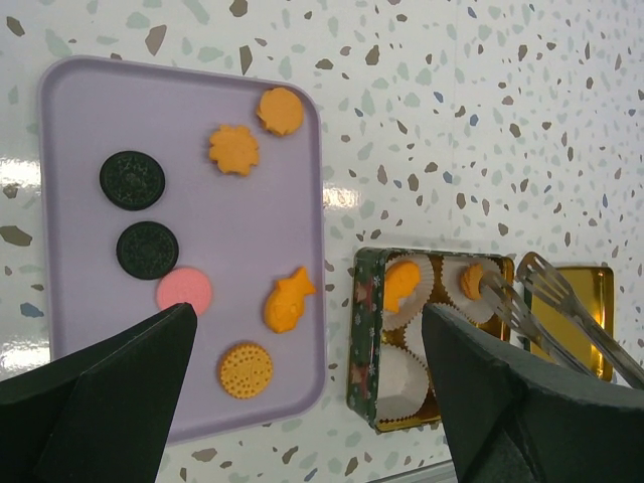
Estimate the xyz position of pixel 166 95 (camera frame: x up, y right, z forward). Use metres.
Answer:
(0.123, -0.133, 0.320)

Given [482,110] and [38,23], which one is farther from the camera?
[482,110]

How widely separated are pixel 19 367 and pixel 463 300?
409 millimetres

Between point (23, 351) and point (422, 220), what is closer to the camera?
point (23, 351)

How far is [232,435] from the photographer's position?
352 millimetres

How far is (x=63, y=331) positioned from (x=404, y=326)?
0.977 feet

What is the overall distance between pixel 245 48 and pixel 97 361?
332 millimetres

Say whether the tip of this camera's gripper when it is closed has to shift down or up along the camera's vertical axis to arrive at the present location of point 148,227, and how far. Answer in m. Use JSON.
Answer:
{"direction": "up", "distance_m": 0.038}

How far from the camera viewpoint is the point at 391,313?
1.338ft

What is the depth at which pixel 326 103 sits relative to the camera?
38.5 centimetres

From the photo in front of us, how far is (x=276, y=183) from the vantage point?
0.360m

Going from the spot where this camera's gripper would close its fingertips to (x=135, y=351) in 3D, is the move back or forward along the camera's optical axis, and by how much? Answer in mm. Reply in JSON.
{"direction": "back", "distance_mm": 49}

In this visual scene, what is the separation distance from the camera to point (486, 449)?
90 millimetres

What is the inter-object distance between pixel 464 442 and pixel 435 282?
32.2cm

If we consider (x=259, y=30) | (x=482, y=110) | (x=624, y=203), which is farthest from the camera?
(x=624, y=203)

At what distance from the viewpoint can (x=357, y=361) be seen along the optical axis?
38.3 cm

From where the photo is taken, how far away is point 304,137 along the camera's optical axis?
37.1 cm

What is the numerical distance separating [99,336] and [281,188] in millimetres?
193

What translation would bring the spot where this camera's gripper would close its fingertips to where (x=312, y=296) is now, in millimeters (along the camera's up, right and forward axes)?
(-25, -7, 231)

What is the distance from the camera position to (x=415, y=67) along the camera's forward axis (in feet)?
1.407

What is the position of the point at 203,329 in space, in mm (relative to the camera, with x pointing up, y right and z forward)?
(-73, -107, 336)

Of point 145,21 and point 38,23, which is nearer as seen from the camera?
point 38,23

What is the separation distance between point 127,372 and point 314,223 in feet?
0.950

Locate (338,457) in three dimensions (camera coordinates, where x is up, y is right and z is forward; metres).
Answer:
(-0.217, 0.010, 0.398)

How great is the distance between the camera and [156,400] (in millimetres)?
111

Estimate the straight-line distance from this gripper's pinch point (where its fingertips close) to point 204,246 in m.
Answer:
0.212

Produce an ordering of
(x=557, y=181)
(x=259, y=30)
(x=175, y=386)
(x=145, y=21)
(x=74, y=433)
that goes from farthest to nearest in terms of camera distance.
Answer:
1. (x=557, y=181)
2. (x=259, y=30)
3. (x=145, y=21)
4. (x=175, y=386)
5. (x=74, y=433)
